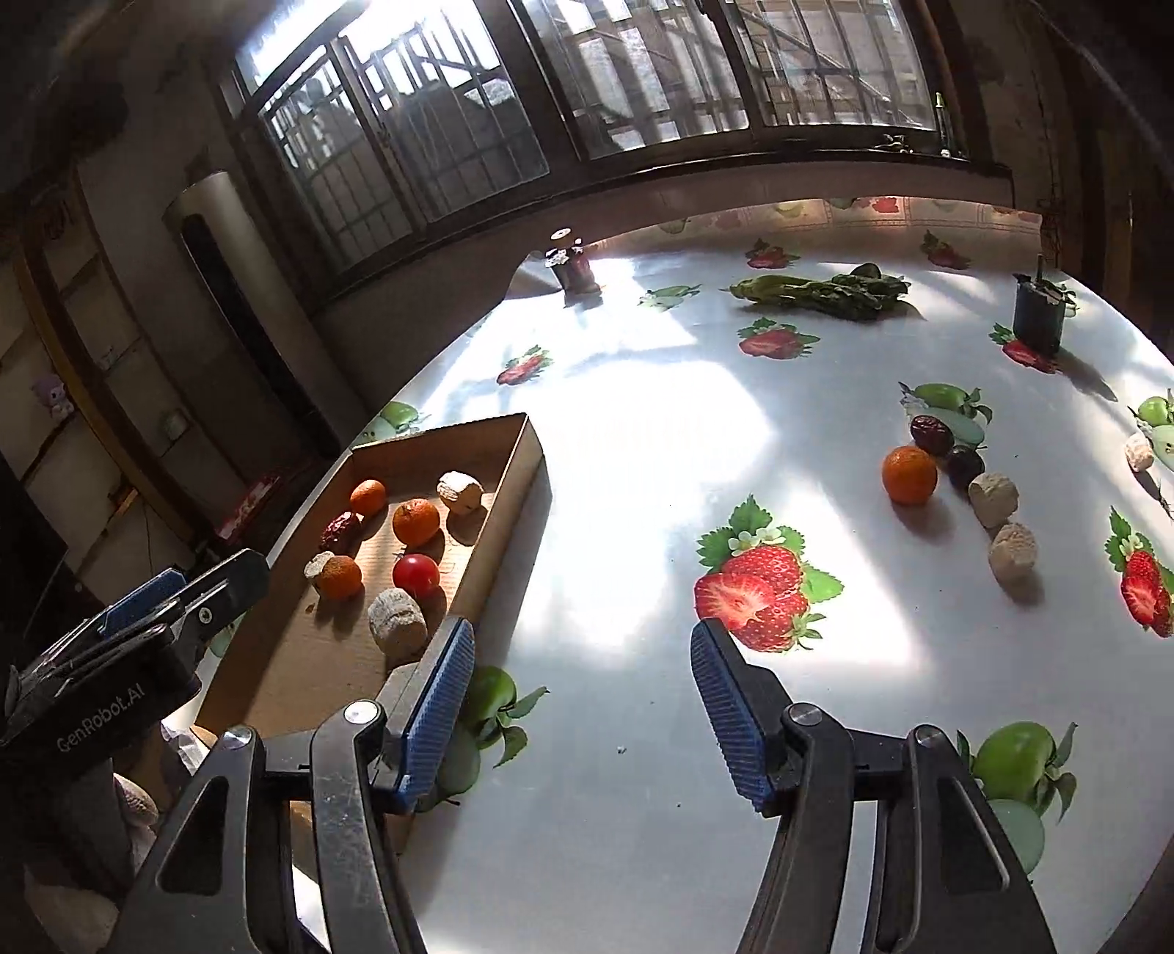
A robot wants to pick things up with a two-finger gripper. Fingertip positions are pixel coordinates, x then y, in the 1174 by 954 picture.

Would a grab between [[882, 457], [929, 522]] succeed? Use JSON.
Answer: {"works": true}

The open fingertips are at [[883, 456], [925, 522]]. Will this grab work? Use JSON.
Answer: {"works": true}

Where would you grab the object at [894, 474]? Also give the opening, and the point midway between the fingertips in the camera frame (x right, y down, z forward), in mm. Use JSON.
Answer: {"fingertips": [[888, 451], [925, 529]], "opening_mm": 62, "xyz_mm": [181, -11, 202]}

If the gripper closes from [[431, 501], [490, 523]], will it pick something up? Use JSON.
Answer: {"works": true}

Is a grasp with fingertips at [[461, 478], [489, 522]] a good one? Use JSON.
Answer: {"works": true}

